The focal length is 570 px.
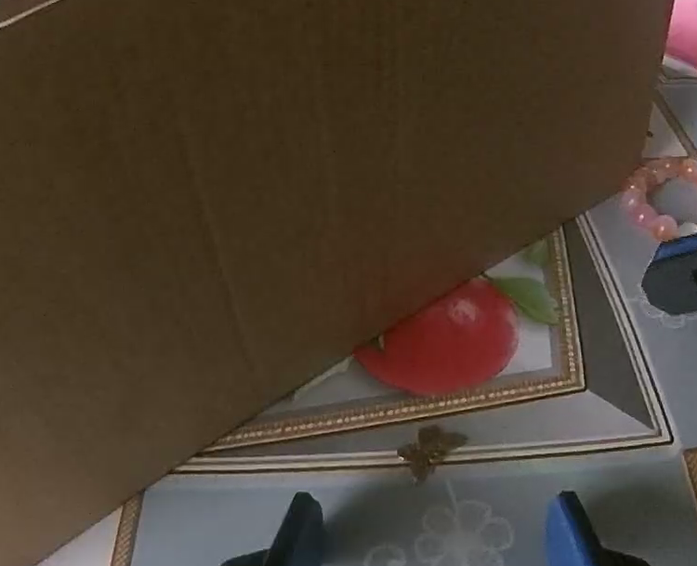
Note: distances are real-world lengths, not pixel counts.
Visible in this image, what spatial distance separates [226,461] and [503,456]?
0.071 meters

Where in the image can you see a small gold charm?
[427,450]

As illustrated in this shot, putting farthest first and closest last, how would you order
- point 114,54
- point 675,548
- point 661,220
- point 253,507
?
point 661,220 → point 253,507 → point 675,548 → point 114,54

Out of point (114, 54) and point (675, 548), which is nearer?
point (114, 54)

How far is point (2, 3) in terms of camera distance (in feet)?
0.714

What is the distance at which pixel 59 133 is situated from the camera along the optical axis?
0.080 m

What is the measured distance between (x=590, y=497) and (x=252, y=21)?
0.123m

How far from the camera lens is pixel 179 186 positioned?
0.327ft

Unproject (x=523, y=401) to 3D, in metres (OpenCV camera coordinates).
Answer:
(0.046, 0.031, 0.143)

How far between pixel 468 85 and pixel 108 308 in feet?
0.305

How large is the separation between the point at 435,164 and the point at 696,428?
9.8 cm

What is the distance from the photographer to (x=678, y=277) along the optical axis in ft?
0.495

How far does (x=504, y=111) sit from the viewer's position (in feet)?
0.466

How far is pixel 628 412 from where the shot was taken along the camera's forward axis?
0.135m

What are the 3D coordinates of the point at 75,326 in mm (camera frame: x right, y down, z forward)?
(-52, 6, 100)

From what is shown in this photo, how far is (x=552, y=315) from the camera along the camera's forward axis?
0.165 metres

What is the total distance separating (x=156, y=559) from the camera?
12.1 centimetres

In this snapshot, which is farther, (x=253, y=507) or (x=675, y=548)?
(x=253, y=507)
